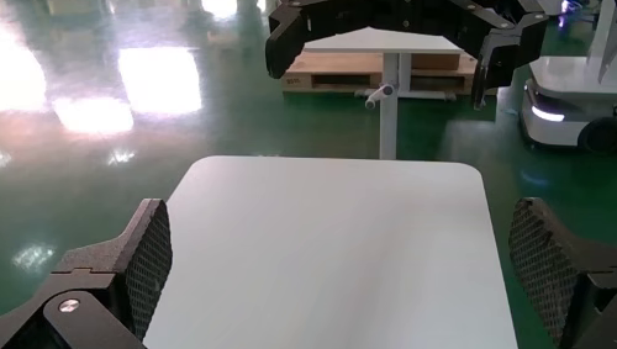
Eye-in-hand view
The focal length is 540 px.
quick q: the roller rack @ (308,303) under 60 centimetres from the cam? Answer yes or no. I can't find the roller rack in this picture.
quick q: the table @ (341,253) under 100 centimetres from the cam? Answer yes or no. yes
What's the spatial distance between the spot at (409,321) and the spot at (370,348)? about 7.4 centimetres
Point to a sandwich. I can't tell, because I don't see any sandwich.
